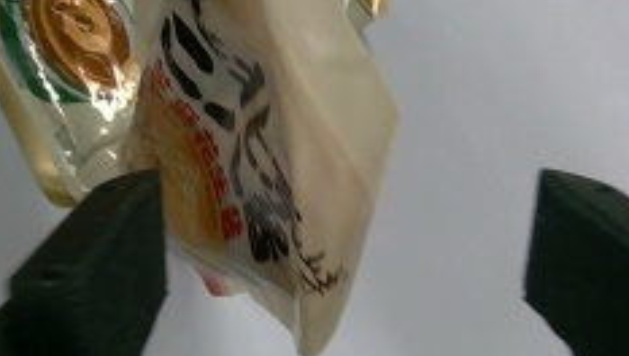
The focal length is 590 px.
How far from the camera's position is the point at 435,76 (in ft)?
0.978

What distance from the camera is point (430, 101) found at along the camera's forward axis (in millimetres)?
293

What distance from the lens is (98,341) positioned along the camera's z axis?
68mm

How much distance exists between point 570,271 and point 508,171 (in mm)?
215

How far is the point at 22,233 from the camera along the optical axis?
23.0 centimetres

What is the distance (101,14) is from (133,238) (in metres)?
0.198

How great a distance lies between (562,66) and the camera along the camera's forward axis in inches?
12.58

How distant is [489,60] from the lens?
309 millimetres

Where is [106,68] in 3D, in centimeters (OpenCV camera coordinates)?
(-8.8, -4.6, 24.5)

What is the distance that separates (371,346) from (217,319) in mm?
66

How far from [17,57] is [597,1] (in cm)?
30.9

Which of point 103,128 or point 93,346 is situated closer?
point 93,346

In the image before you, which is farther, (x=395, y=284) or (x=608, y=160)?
(x=608, y=160)

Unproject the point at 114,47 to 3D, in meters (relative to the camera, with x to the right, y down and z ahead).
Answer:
(-0.085, -0.056, 0.247)

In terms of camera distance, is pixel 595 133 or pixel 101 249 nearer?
pixel 101 249

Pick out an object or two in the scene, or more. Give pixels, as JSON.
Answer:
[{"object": "pouch", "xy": [268, 160]}]

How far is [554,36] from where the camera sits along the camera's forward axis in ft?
1.064

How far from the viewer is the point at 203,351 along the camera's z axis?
23.2 cm
